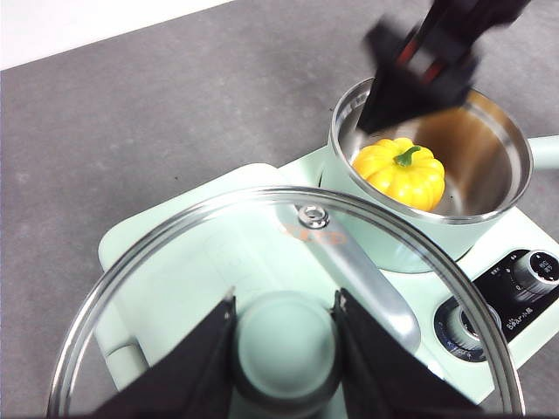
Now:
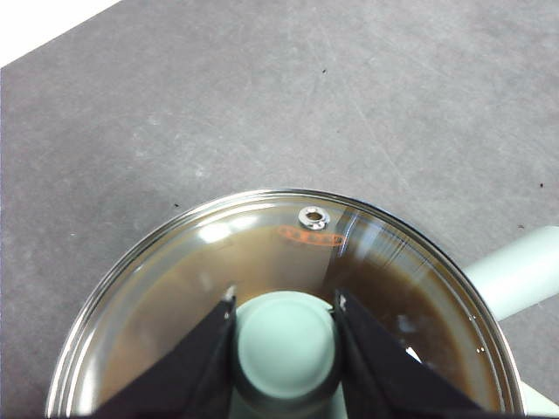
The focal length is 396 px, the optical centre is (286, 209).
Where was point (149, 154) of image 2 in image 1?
[317, 77]
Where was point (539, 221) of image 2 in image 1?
out of view
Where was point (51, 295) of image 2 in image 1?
[252, 135]
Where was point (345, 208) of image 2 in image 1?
moved
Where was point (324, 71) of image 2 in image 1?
hidden
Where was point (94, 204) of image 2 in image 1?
[280, 96]
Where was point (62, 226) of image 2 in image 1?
[260, 102]
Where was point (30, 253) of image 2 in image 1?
[240, 111]
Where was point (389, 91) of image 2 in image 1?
[488, 79]
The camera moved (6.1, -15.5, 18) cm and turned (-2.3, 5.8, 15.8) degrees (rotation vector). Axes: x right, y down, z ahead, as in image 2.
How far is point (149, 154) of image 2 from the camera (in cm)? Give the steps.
In image 1: (317, 77)
Lens distortion: small
With the camera's turn undone = (317, 77) rotated by (2.3, -5.8, -15.8) degrees = (238, 61)
Parallax in y = 61 - 154 = -93 px
Pixels from centre = 61 - 209 = -148 px
Depth = (focal length × move down - pixels from centre × move ahead) / parallax = (396 × (-15.5) - (-148) × 18) / (-93) = (-6138 - (-2664)) / (-93) = -3474 / (-93) = 37.4 cm
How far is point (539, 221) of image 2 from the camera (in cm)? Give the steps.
In image 1: out of view, so can't triangulate
Estimated depth ≈ 33.6 cm
